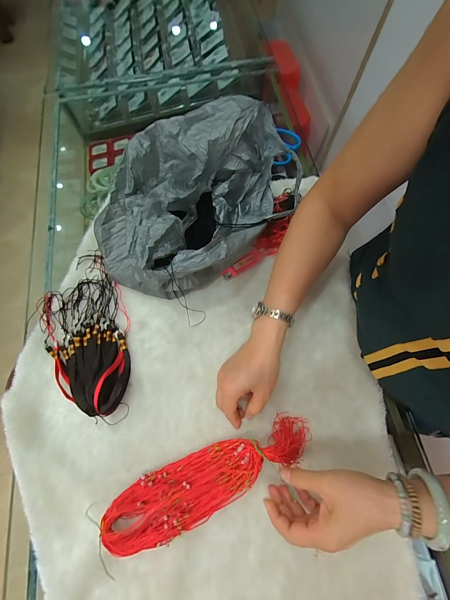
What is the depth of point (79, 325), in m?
0.39
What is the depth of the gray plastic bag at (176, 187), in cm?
38.9
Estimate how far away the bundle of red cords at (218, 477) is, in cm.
33.4
